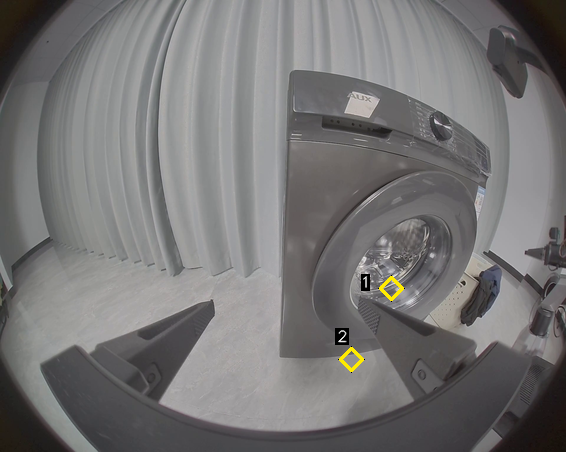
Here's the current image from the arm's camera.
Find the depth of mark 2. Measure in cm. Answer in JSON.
{"value_cm": 47}

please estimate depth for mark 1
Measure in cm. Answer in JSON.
{"value_cm": 42}

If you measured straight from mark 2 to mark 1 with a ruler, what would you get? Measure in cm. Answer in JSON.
{"value_cm": 35}

